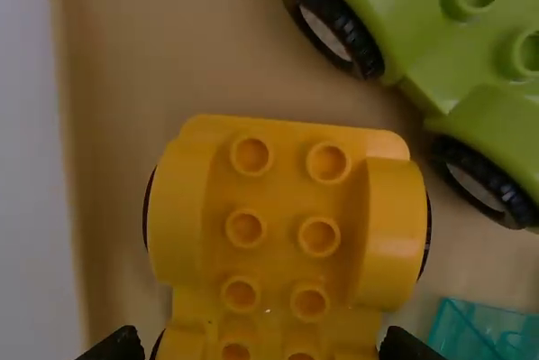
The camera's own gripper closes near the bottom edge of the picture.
How far away from the fingertips is the teal brick at pixel column 489, row 345?
My estimate: 6.1cm.
